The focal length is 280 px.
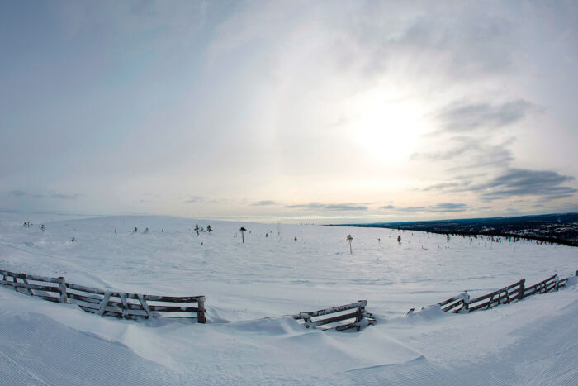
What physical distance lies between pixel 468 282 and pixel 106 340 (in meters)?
21.0

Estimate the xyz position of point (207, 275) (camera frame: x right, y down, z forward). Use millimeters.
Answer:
(-5514, 5773, 19037)

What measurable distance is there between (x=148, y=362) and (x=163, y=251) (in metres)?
23.8

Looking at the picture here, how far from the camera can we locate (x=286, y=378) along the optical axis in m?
5.20

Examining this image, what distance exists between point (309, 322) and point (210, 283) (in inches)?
425

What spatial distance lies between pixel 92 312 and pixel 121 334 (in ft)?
12.1

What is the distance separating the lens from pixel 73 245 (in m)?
29.3

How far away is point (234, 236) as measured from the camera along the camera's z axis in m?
40.4

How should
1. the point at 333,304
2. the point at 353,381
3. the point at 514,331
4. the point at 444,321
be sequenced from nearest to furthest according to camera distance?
the point at 353,381 → the point at 514,331 → the point at 444,321 → the point at 333,304

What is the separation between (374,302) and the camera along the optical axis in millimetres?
13387

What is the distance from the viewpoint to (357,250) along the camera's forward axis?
33.3 meters

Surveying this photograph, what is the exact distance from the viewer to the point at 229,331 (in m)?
7.71

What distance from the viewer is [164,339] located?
723 centimetres

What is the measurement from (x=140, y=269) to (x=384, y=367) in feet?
65.2

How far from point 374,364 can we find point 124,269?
797 inches

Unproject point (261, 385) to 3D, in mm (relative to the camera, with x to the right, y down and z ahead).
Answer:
(-503, 3639, 5030)

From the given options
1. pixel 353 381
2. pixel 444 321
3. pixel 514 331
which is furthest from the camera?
pixel 444 321

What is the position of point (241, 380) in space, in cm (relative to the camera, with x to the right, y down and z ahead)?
(-90, 366, 522)

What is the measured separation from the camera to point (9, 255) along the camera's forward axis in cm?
2129

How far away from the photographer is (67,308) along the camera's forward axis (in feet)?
29.4

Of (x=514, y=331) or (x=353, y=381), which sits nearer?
(x=353, y=381)

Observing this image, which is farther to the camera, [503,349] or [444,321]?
[444,321]

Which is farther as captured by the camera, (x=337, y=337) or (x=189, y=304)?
(x=189, y=304)
